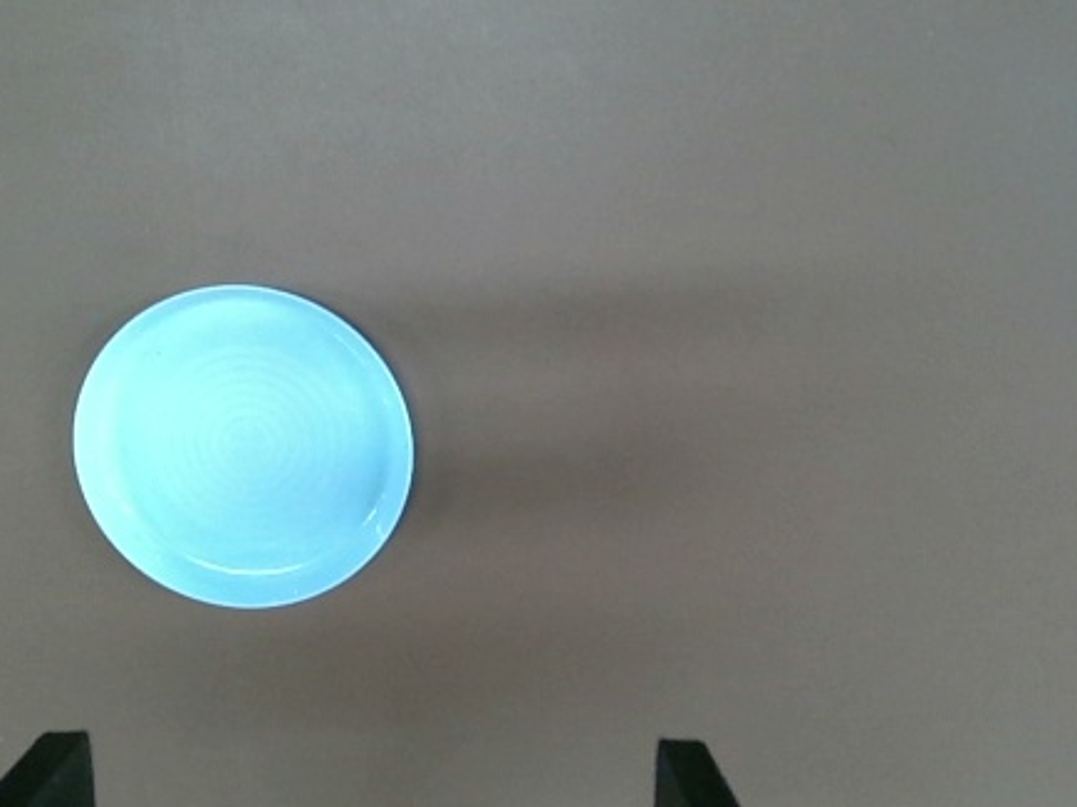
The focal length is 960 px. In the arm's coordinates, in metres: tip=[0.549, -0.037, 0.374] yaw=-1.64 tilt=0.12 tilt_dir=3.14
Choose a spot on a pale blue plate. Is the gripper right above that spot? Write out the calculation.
Pale blue plate: pixel (243, 446)
Spot straight below the gripper: (415, 361)
Offset right in the picture ≈ -0.097 m
Offset up in the picture ≈ -0.047 m
Picture right, in the arm's axes = (cos(yaw), sin(yaw)) = (cos(-1.64), sin(-1.64)) = (-0.069, -0.998)
Picture up, in the arm's axes = (-sin(yaw), cos(yaw)) = (0.998, -0.069)
Move = offset right × picture right + offset up × picture up = -0.097 × (-0.069, -0.998) + (-0.047) × (0.998, -0.069) = (-0.040, 0.100) m
New position = tip + move = (0.549, -0.037) + (-0.040, 0.100) = (0.509, 0.063) m
Length of the move = √((-0.040)² + 0.100²) = 0.108 m
Lined up (within 0.02 m)? 0.108 ≥ 0.02, so no
